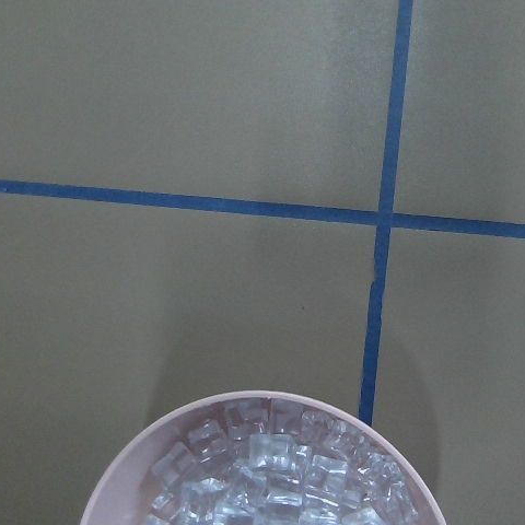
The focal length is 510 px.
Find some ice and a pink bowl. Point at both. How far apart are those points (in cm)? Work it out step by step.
Ice: at (271, 448), depth ≈ 28.7 cm
Pink bowl: at (123, 494), depth ≈ 29.1 cm
Gap in the image plane ≈ 9.1 cm
Depth gap = 29.1 - 28.7 = 0.4 cm
Distance = √(gap in the image plane² + depth gap²) = √(9.1² + 0.4²) = 9.1 cm
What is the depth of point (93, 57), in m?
0.390
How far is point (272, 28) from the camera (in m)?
0.378
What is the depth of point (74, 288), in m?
0.379
